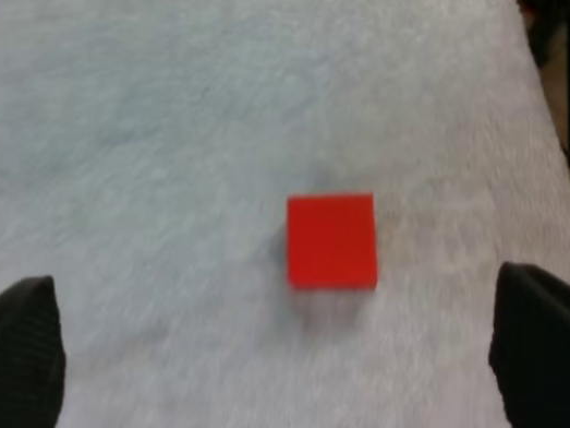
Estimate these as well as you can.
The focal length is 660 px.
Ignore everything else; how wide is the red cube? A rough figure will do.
0.04 meters
